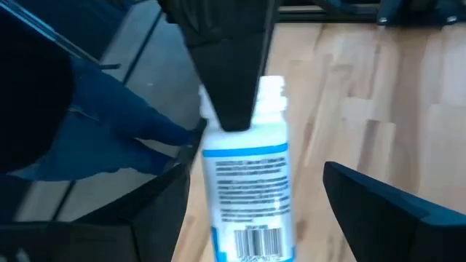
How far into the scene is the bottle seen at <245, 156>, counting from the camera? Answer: About 9.2 centimeters from the camera.
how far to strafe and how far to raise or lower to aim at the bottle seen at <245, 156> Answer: About 0.8 centimeters to the left and 1.4 centimeters up.
